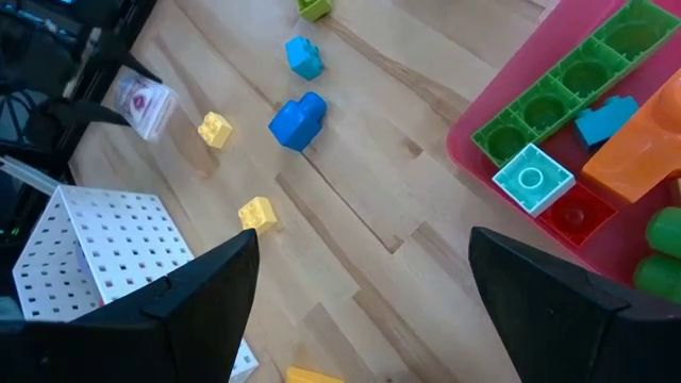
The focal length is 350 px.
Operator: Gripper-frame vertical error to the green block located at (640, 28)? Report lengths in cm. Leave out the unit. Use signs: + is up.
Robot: 7.5
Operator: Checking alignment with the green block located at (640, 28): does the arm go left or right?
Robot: right
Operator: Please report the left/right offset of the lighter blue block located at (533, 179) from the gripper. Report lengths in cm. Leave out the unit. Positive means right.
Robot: 10.7
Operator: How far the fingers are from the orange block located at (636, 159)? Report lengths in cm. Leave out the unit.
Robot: 16.8
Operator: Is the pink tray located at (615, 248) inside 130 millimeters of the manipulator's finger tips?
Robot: No.
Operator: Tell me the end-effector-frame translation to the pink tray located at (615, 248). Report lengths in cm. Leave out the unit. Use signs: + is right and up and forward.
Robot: 17.5, -6.2, 10.5
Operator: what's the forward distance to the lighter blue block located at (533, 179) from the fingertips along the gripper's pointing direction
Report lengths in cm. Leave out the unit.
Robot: 10.2
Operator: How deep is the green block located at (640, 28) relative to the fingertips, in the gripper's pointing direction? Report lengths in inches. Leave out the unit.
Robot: 5.5
